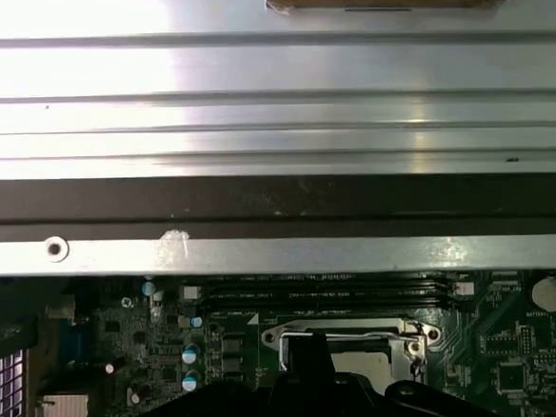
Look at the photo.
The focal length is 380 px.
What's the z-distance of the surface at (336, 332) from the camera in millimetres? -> About 213 mm
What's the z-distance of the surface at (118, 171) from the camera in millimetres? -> About 253 mm
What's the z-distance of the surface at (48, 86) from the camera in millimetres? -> About 253 mm
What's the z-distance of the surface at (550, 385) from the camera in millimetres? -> About 213 mm
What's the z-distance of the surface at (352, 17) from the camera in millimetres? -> About 249 mm
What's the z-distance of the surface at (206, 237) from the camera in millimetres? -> About 71 mm
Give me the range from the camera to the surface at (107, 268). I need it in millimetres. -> About 72 mm
